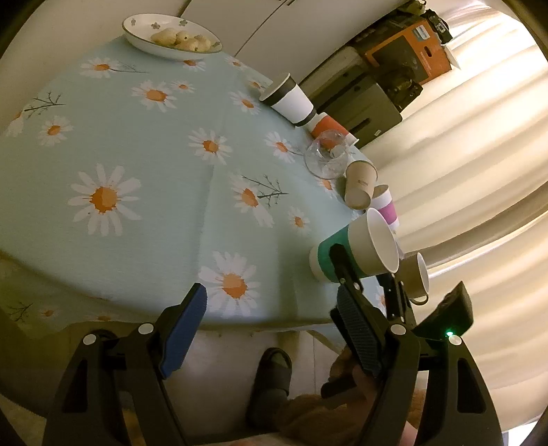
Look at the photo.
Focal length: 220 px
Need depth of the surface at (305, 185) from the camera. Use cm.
32.4 cm.
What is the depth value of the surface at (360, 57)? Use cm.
96.5 cm.
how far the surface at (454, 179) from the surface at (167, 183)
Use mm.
1168 mm.
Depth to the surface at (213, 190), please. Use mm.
208 mm.
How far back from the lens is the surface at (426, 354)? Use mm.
61 mm.
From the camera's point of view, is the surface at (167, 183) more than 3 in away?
Yes.
